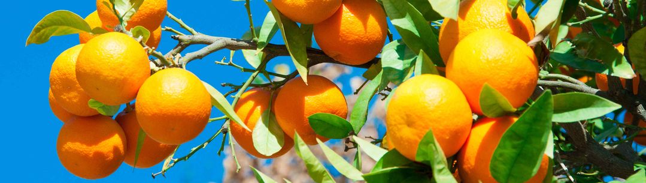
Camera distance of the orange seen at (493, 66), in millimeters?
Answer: Roughly 841 millimeters.
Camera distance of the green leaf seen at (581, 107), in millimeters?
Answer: Roughly 827 millimeters.
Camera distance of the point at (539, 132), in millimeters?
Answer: Roughly 782 millimeters.
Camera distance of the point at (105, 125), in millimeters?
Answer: Roughly 1098 millimeters.
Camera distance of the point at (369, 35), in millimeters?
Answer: Roughly 1044 millimeters.
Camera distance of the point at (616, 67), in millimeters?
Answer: Roughly 962 millimeters.
